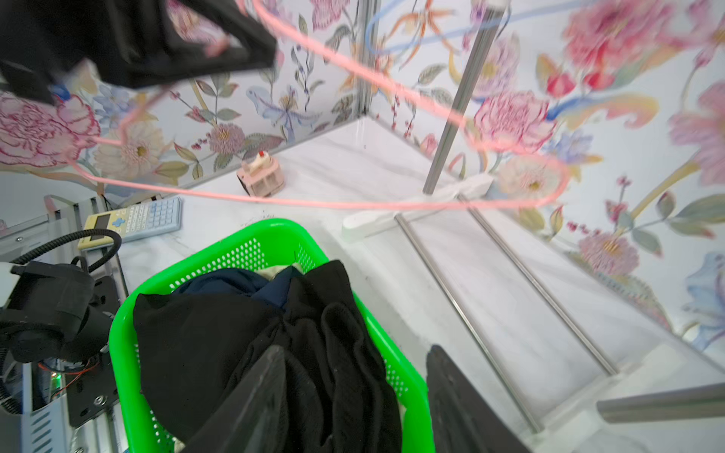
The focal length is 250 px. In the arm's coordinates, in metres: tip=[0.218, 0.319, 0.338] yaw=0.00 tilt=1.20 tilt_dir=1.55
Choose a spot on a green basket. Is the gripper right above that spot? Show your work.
Green basket: at (220, 251)
Spot straight below the gripper: (342, 418)
Error right in the image ≈ -0.190 m
Error up in the image ≈ 0.193 m
Image right, in the arm's axes = (cos(yaw), sin(yaw)) = (cos(0.00), sin(0.00)) = (1.000, 0.000)
Image up, in the arm's axes = (-sin(yaw), cos(yaw)) = (0.000, 1.000)
Move = error right × image right + error up × image up = -0.190 × (1.000, 0.000) + 0.193 × (0.000, 1.000) = (-0.190, 0.193) m
New position = tip + move = (0.218, 0.319) + (-0.190, 0.193) = (0.028, 0.512) m
Distance to move = √((-0.190)² + 0.193²) = 0.271 m
Lined up (within 0.02 m)? 0.271 ≥ 0.02, so no
